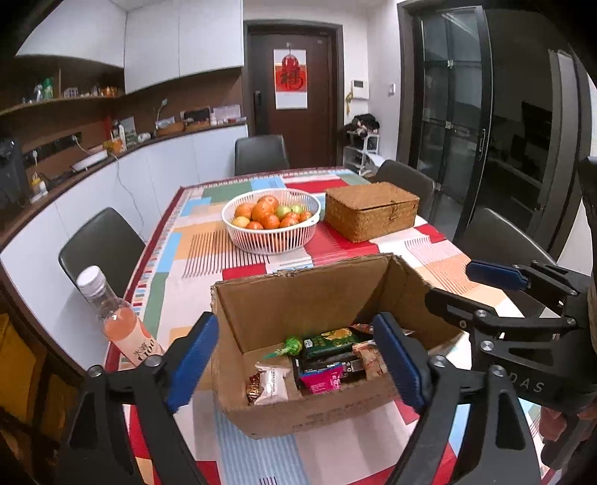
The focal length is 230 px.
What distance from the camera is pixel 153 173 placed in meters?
1.61

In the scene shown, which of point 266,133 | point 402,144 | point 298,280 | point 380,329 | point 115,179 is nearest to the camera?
point 380,329

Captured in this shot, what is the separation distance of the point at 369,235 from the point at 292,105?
6.807ft

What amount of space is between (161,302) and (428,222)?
77.46 inches

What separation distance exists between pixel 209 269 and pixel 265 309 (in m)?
0.28

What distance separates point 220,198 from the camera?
34.21 inches

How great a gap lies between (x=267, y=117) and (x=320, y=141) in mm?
651

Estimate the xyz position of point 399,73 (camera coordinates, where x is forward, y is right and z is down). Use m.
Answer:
(1.348, 0.883, -1.532)

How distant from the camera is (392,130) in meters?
1.74

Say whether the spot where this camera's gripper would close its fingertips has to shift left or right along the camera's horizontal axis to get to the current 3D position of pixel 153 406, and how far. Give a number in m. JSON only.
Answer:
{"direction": "left", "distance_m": 0.046}

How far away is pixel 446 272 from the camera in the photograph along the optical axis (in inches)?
18.35

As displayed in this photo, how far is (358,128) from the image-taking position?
1.92 metres

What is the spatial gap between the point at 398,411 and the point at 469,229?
623 millimetres

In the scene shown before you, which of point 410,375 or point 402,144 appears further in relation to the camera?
point 402,144

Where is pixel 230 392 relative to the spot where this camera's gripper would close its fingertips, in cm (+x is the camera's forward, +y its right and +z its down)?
(4.6, -6.0, 9.2)

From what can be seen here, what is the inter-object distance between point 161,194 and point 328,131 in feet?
6.01

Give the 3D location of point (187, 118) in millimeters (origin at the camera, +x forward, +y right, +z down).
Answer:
(1619, -966, -1211)

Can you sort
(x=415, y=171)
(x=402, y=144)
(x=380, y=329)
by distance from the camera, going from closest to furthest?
(x=380, y=329), (x=415, y=171), (x=402, y=144)

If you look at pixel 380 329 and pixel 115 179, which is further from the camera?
pixel 115 179

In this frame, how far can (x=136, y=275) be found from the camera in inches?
19.07

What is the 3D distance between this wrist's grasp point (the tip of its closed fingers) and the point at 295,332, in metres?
0.21

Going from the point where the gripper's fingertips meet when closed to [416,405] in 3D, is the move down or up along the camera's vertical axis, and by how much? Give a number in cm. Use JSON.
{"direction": "down", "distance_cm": 2.1}

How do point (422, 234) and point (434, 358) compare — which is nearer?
point (434, 358)

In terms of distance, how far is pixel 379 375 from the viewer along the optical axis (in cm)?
15.0

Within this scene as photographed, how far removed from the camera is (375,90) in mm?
1764

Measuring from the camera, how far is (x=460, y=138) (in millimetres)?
1138

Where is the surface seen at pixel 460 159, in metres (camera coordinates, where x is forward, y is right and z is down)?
(1.208, 1.165, -0.669)
